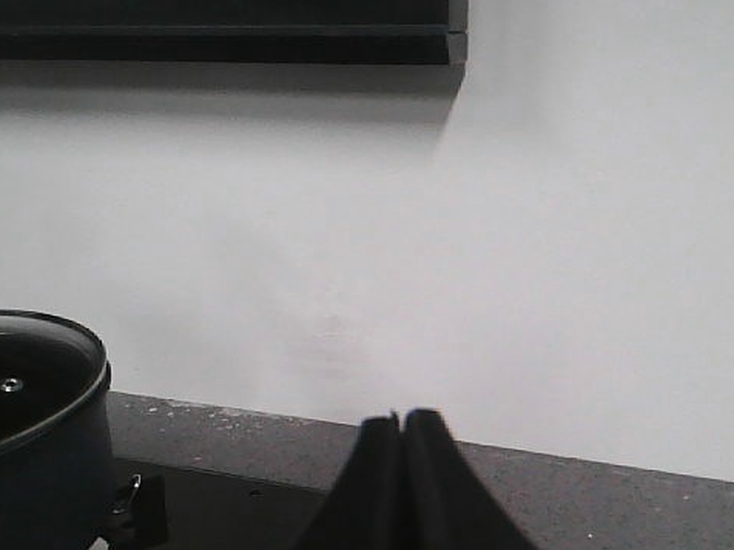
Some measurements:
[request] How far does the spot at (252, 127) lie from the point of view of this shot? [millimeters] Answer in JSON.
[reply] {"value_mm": 576}
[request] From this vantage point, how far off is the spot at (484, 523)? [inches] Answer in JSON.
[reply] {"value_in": 3.2}
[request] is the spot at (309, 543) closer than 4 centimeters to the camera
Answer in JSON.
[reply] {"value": false}
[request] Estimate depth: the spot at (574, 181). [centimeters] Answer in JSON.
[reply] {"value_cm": 51.1}
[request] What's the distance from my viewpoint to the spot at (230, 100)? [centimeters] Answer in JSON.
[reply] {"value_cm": 57.5}
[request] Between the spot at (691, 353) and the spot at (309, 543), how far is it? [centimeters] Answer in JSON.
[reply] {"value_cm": 50.8}
